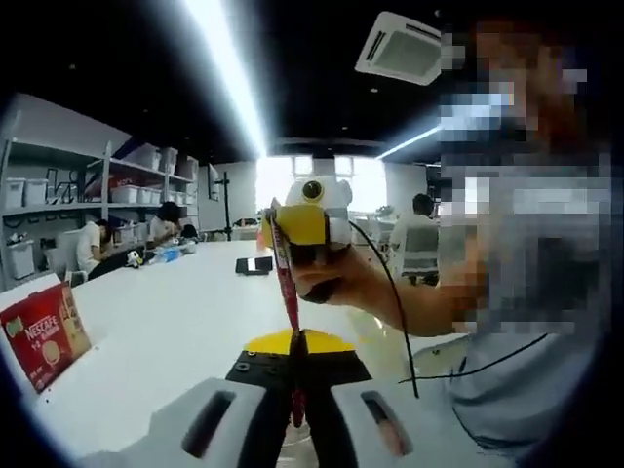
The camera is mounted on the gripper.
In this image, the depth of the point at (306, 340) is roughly 3.8 inches.
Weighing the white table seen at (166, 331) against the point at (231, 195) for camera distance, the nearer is the white table seen at (166, 331).
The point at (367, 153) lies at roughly 195.2 inches from the camera.
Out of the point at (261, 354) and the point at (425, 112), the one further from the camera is the point at (425, 112).
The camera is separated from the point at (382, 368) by 11.4 inches.
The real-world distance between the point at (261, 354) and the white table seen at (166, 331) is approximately 18.6 inches.
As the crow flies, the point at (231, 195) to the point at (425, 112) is 186.1 inches.
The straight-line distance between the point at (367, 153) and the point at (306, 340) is 220.7 inches.
